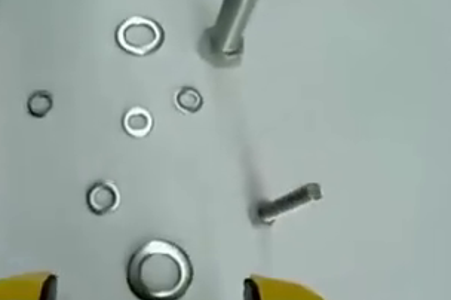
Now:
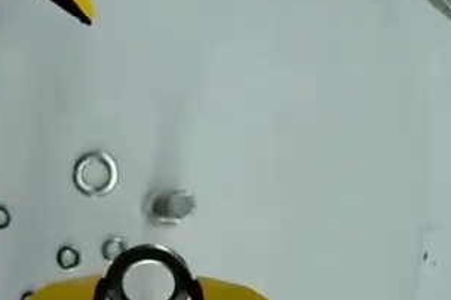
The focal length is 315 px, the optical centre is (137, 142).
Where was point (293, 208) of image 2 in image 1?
[336, 39]
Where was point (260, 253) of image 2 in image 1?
[331, 79]
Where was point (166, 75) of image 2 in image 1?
out of view
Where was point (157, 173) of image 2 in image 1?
[200, 23]
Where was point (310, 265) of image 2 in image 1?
[380, 88]
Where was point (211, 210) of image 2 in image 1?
[266, 45]
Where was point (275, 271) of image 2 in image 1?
[353, 95]
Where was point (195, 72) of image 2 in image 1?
out of view
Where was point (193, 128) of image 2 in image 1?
out of view
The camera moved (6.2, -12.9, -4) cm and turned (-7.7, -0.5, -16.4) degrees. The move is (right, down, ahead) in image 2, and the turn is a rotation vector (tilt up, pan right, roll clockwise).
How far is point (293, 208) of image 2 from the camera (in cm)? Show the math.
In image 1: (336, 39)
Lens distortion: too large to triangulate
Depth: about 25.9 cm
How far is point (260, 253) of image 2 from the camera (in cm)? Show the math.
In image 1: (331, 79)
Lens distortion: too large to triangulate
Depth: about 24.7 cm
